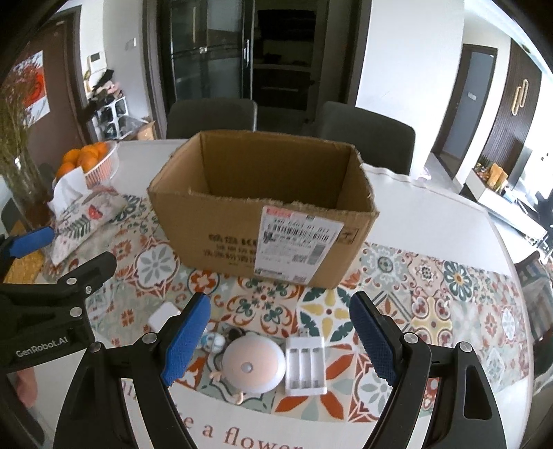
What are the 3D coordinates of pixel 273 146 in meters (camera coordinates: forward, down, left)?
(0.286, -0.131, 0.009)

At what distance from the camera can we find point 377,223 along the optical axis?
1.284 ft

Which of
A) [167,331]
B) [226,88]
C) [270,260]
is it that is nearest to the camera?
[167,331]

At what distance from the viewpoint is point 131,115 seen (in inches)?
53.11

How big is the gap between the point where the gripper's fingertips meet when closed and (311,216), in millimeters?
84

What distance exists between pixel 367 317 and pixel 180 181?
0.880 feet

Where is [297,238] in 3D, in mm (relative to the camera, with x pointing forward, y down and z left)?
(213, 1, -17)

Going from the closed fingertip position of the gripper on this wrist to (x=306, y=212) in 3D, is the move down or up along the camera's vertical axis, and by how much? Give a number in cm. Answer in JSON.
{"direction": "up", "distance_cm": 5.8}

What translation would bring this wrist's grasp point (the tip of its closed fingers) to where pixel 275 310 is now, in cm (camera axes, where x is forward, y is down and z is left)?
(14.4, 6.1, 0.6)

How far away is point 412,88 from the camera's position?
2.833 feet

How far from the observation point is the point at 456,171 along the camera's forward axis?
7.203 ft

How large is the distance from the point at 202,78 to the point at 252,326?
170.9cm

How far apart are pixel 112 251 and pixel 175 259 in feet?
0.488

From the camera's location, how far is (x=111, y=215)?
35.2cm

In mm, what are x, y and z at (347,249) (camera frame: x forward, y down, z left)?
(216, 12, -71)

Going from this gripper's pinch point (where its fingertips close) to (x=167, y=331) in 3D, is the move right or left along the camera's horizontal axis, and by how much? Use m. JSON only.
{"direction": "left", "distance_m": 0.049}

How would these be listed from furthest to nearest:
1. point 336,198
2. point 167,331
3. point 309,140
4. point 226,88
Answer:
point 226,88 → point 336,198 → point 309,140 → point 167,331

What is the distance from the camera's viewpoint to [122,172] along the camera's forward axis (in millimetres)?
486

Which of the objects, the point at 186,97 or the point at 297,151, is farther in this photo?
the point at 186,97

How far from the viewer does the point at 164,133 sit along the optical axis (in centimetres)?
153.1

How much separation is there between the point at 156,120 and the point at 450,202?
79.89 inches

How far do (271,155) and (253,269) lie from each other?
166 millimetres

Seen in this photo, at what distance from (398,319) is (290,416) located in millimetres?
202

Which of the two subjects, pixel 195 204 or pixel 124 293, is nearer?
pixel 195 204

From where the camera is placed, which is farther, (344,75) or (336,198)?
(344,75)

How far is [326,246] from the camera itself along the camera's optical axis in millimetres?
217

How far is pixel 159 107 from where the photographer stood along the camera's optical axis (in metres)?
1.330
